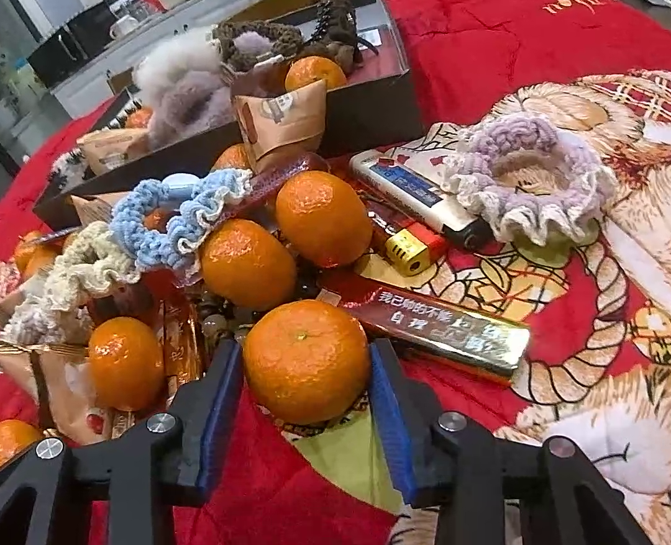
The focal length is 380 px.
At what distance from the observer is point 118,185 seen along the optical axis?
0.741 feet

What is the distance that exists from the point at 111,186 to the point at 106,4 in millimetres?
2175

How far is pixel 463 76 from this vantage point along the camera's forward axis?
0.710 feet

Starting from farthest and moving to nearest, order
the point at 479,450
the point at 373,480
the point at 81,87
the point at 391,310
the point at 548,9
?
the point at 81,87 > the point at 548,9 > the point at 391,310 > the point at 373,480 > the point at 479,450

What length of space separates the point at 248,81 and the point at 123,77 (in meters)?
0.63

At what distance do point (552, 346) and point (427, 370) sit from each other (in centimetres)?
4.2

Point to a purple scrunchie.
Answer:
[526, 185]

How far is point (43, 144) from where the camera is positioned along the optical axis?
1.862 feet

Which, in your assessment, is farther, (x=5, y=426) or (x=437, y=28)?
(x=437, y=28)

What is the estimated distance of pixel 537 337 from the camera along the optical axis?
0.11 metres

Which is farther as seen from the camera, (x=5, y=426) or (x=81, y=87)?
(x=81, y=87)

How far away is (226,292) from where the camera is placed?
13.5 cm

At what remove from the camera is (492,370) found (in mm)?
105

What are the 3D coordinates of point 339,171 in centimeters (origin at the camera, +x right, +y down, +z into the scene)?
(0.2, -5.2, 19.3)

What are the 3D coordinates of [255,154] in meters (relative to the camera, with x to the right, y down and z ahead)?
(-0.033, -0.050, 0.154)

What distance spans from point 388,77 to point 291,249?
3.91 inches

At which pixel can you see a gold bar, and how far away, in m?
[451,334], 0.116 m

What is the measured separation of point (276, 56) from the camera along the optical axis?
0.22 metres

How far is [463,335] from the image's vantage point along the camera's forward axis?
0.11m
